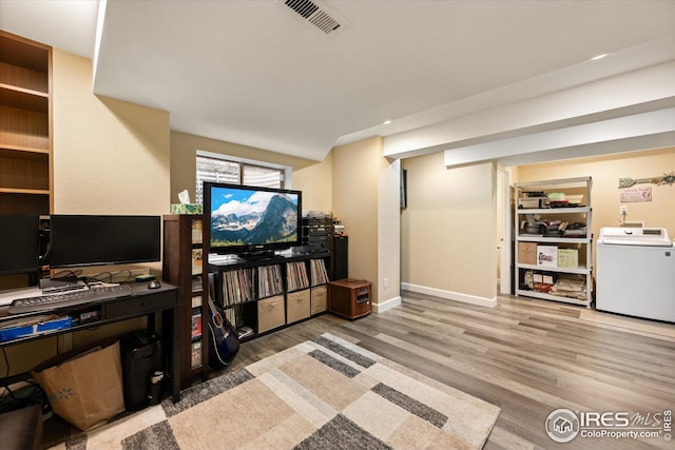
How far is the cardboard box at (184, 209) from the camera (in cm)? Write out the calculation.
Opposite edges: (169, 208), (201, 209)
Actual size: about 25.0 cm
Apparent size = sqrt((201 - 169)^2 + (209 - 208)^2) = 32 px
Focal length: about 270 px
Distance from the camera = focal length * actual size / apparent size = 270 * 25.0 / 32 = 210.9 cm
